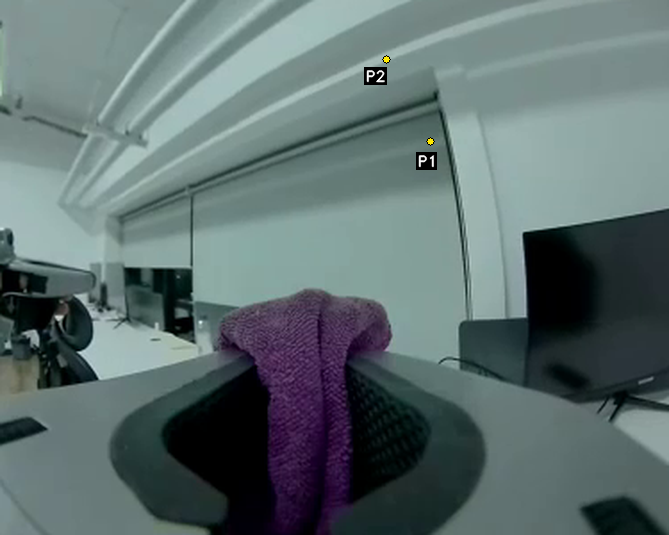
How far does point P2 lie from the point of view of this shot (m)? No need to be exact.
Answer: 0.8
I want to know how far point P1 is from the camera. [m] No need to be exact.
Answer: 1.0
